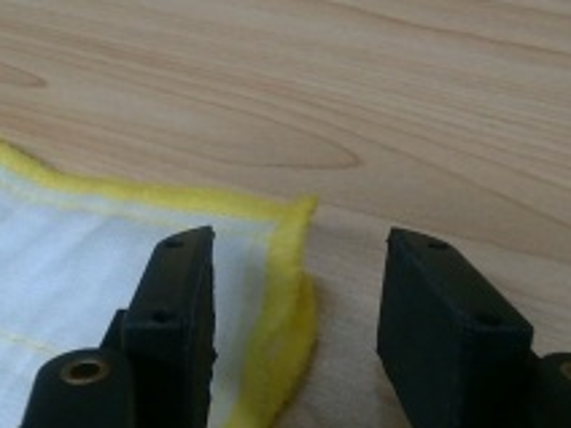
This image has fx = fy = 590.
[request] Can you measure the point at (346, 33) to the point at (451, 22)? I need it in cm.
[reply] 2.8
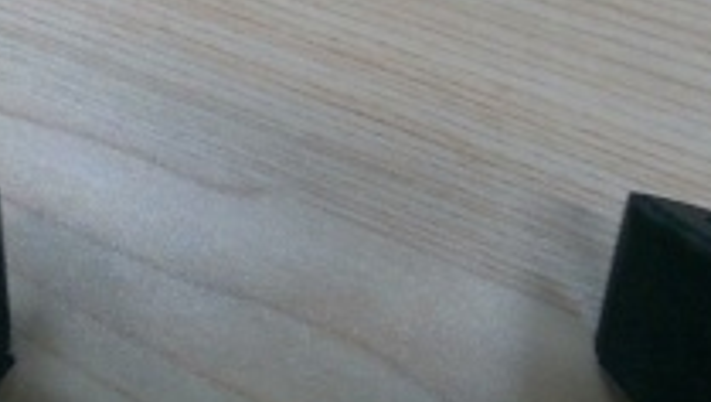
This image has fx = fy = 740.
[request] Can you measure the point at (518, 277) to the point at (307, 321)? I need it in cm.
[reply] 3.1
